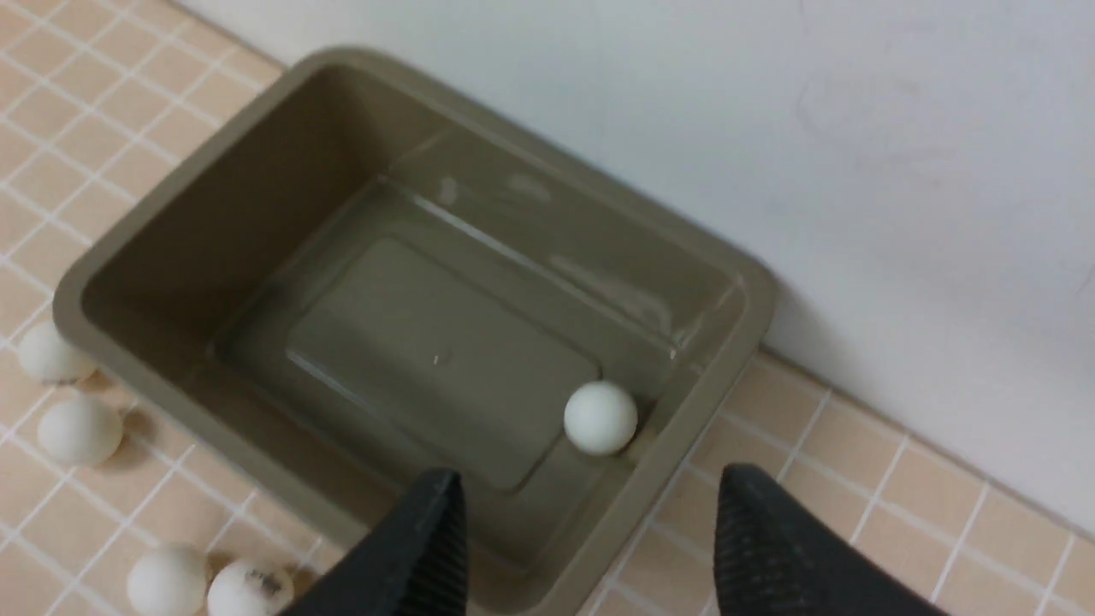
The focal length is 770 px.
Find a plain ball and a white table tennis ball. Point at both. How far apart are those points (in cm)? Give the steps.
Plain ball: pixel (81, 430), depth ≈ 41.1 cm
White table tennis ball: pixel (599, 416), depth ≈ 41.2 cm
Difference in the image plane ≈ 27.3 cm
Depth difference = 41.2 - 41.1 = 0.1 cm
Straight-line distance = sqrt(difference in the image plane^2 + depth difference^2) = sqrt(27.3^2 + 0.1^2) = 27.3 cm
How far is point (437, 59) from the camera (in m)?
0.43
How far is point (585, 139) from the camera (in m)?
0.41
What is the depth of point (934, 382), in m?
0.39
